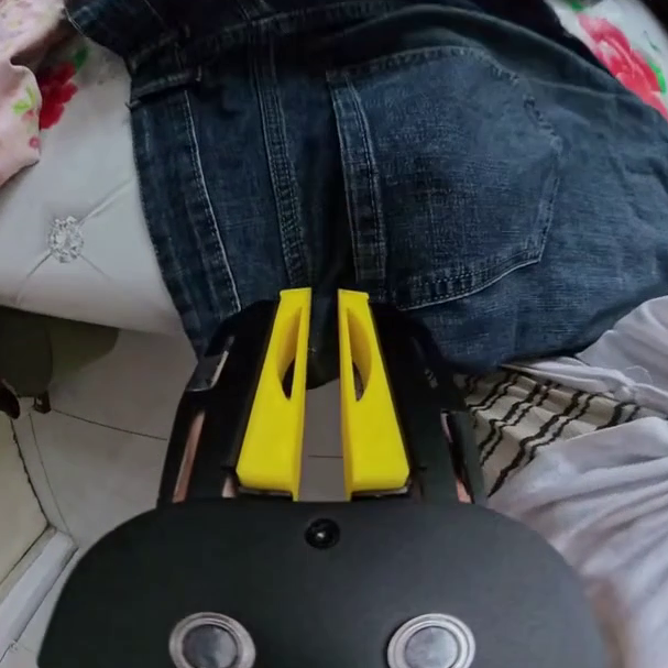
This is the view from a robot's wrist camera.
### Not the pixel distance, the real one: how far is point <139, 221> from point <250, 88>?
The distance is about 11.8 cm.

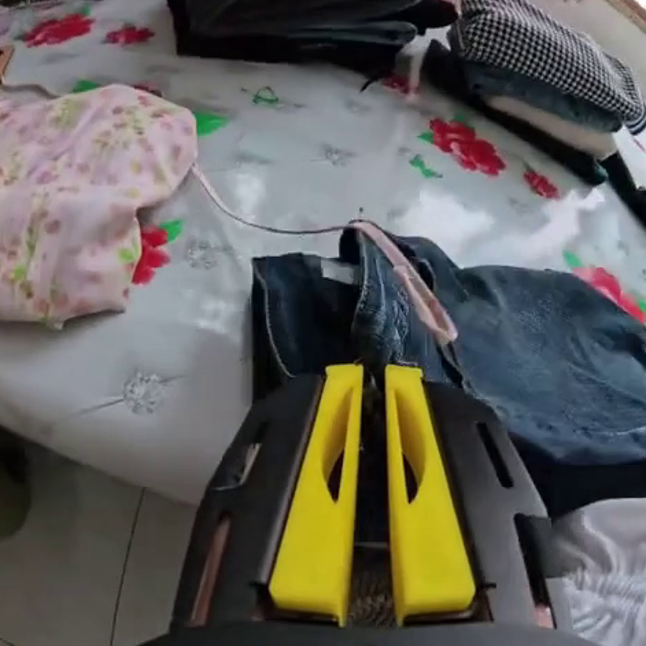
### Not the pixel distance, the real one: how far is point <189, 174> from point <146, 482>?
The distance is about 36.5 cm.

